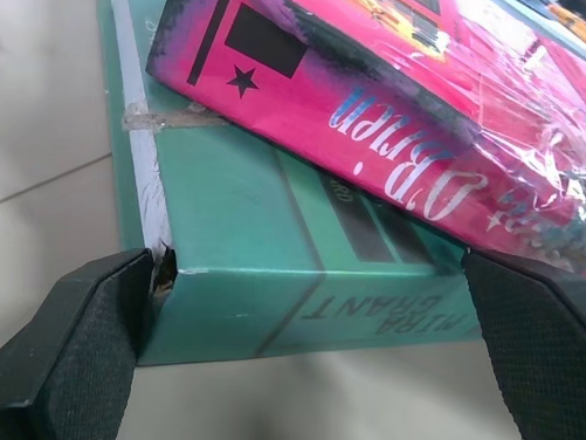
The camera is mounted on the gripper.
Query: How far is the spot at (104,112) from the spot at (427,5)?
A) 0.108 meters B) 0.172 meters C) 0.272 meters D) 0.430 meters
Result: A
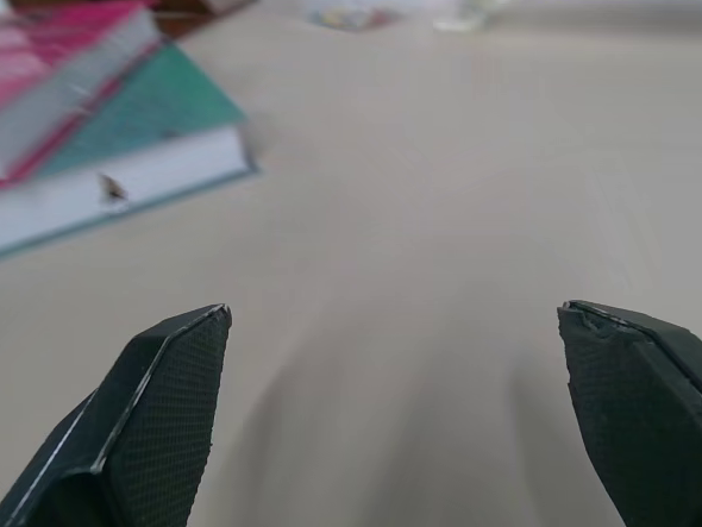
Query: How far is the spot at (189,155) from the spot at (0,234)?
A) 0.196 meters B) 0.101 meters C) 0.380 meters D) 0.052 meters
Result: B
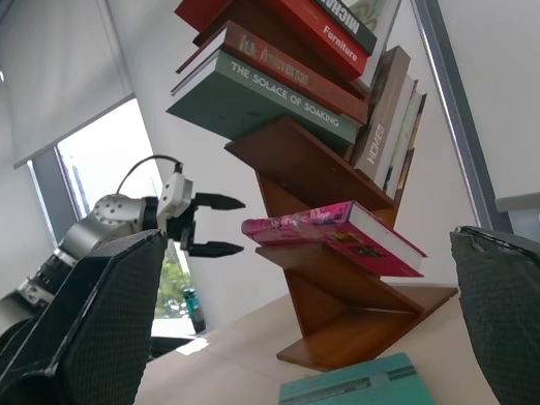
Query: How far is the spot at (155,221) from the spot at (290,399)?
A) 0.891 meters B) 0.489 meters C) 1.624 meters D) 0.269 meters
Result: D
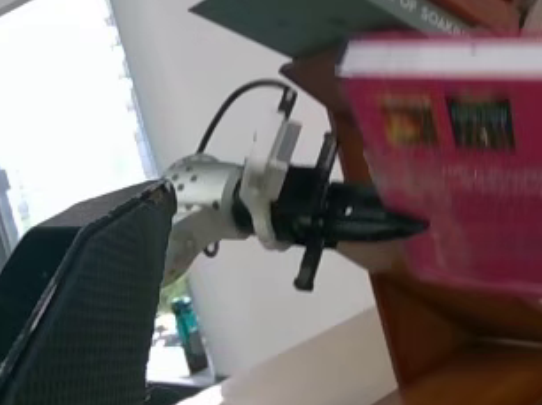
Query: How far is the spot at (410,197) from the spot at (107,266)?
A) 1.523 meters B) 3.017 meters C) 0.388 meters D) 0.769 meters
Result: C
